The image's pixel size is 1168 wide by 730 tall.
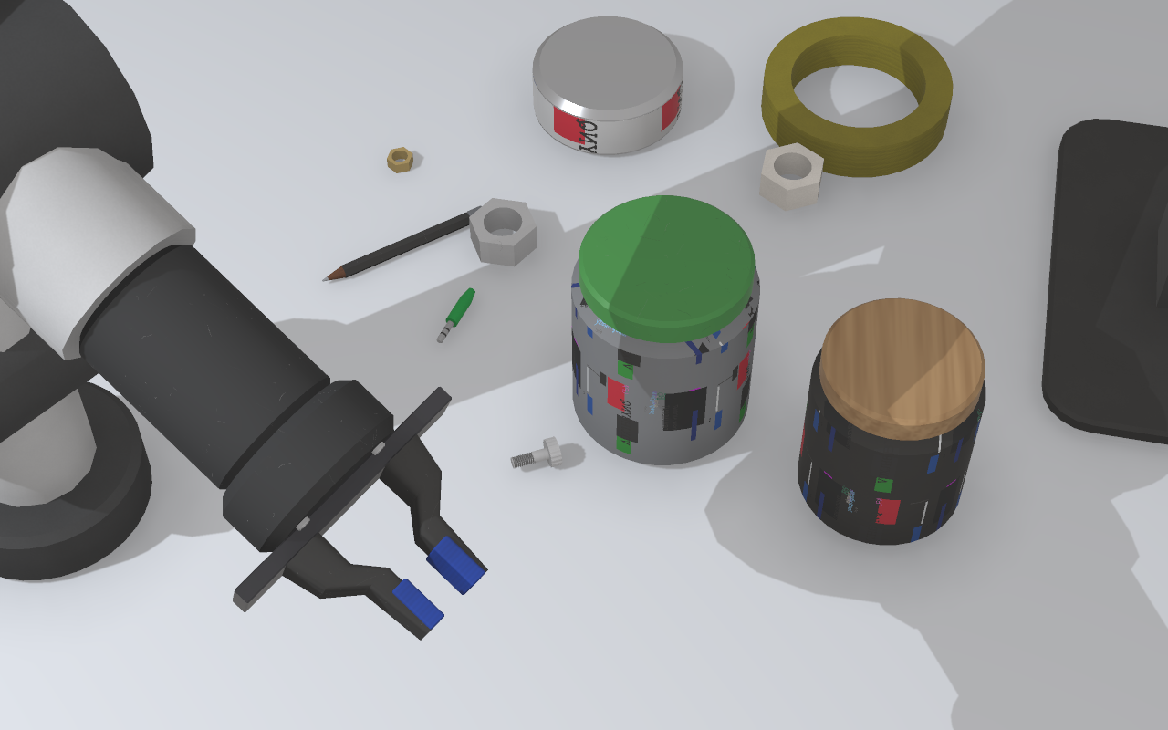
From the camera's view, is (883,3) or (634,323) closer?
(634,323)

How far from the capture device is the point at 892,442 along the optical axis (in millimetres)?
857

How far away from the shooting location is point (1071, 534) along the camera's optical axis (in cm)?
92.6

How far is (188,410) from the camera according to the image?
1.959 feet

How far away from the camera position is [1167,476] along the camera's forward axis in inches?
37.26

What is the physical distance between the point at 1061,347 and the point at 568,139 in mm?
294

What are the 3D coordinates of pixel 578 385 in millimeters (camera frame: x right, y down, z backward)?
(-2, 10, -939)

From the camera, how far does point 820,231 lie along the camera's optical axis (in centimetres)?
104.8

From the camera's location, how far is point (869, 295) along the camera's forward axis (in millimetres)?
1020

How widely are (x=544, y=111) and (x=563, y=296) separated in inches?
4.79

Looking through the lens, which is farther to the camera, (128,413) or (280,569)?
(128,413)

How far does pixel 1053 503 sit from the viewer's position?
93.7 centimetres

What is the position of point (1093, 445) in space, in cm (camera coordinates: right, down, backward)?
(25.4, 4.0, -95.8)

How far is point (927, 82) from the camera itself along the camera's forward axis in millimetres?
1085

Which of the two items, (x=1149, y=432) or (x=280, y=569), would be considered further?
(x=1149, y=432)

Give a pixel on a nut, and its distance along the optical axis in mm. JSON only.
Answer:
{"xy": [791, 164], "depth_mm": 1069}

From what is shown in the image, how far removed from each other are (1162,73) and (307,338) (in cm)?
52.1

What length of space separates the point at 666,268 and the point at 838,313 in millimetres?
159
